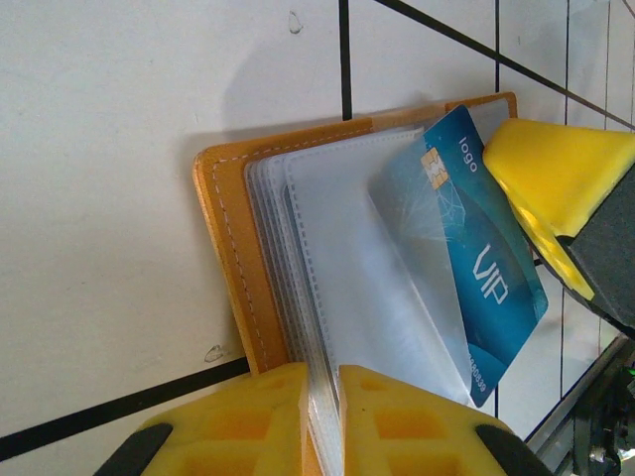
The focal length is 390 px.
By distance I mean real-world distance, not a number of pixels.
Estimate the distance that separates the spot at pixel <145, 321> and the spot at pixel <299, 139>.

Estimated: 0.053 metres.

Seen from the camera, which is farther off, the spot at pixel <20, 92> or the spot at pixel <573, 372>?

Probably the spot at pixel <573, 372>.

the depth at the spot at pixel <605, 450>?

Roughly 0.307 metres.

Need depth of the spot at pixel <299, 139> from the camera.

I'd estimate 0.094 metres.

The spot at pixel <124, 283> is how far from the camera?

0.074 metres.

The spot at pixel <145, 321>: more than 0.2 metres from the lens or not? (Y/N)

N

